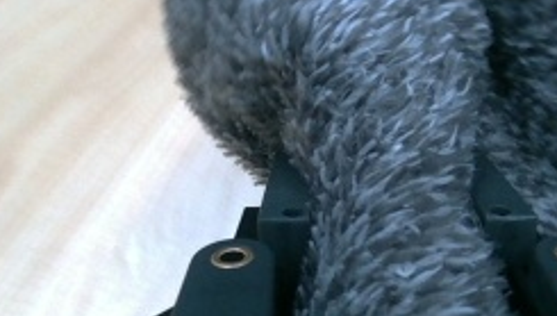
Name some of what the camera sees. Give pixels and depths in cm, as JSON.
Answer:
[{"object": "fluffy grey cloth", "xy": [394, 148], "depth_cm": 7.7}]

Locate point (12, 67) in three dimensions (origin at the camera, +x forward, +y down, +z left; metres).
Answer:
(0.268, -0.045, 0.131)

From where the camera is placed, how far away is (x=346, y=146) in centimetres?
8.1

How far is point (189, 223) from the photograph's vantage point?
0.200m

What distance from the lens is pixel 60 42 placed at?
0.276m

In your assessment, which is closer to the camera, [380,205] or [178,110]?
[380,205]

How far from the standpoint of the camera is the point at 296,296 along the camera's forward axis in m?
0.079

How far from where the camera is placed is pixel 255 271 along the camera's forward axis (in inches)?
2.84

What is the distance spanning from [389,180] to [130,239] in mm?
147

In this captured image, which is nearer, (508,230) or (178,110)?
(508,230)

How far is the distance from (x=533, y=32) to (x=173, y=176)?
0.156m

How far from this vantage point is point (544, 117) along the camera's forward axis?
0.109 metres

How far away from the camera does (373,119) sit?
0.080m

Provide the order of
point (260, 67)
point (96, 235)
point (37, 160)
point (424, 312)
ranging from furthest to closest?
1. point (37, 160)
2. point (96, 235)
3. point (260, 67)
4. point (424, 312)

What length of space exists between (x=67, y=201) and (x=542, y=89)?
184 mm

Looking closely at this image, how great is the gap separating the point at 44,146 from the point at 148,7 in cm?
9.8

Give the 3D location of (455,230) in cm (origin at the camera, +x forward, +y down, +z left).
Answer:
(7.1, 1.1, -2.7)

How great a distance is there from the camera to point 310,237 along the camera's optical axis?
3.24 inches
